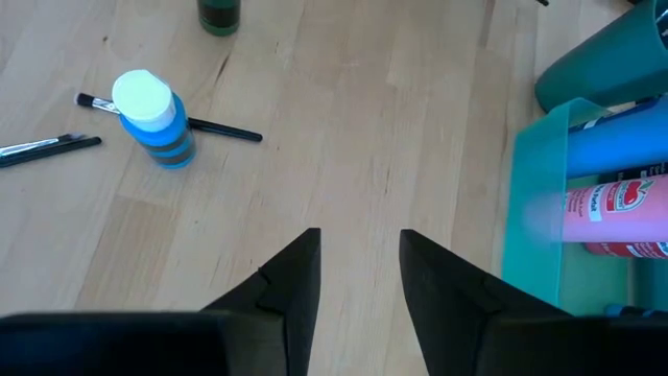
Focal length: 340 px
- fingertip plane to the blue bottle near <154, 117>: 0.075 m
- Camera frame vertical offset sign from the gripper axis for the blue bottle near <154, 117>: Up
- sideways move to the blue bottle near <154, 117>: Left by 0.100 m
